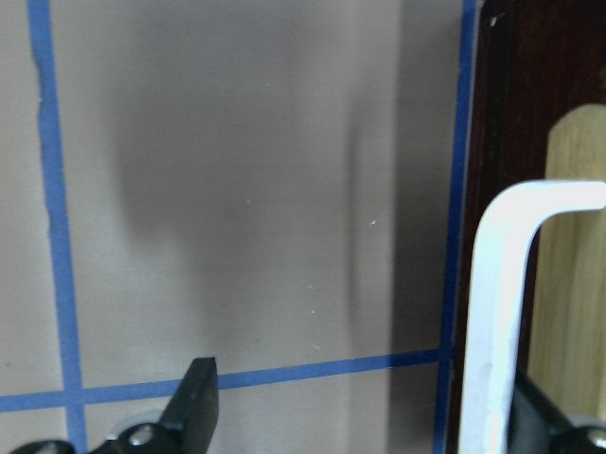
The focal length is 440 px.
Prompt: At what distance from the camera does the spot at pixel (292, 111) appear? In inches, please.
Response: 10.2 inches

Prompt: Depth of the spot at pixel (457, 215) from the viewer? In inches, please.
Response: 11.9 inches

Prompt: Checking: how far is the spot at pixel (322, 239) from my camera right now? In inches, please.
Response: 11.0 inches

